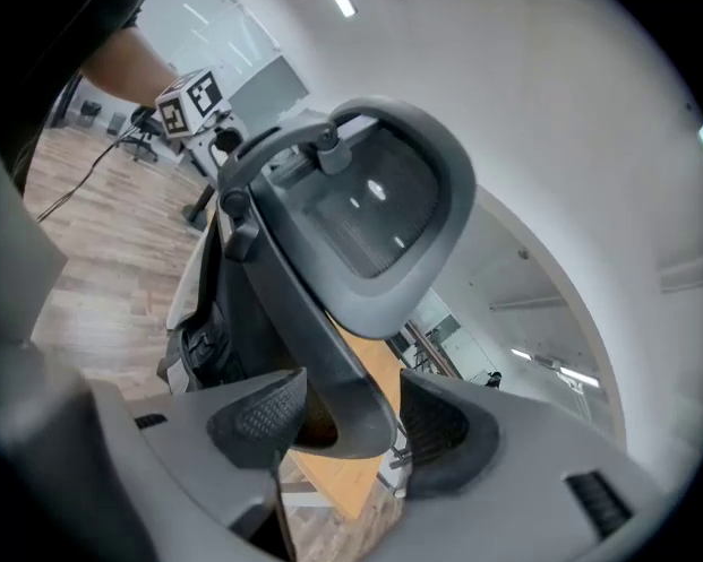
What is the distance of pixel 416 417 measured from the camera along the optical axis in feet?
0.245

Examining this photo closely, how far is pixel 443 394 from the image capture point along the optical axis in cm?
6.0

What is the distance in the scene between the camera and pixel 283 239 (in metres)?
0.126

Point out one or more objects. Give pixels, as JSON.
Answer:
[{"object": "backrest", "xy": [380, 221]}]

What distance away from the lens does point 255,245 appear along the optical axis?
127 millimetres

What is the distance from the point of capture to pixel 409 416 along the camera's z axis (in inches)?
3.19
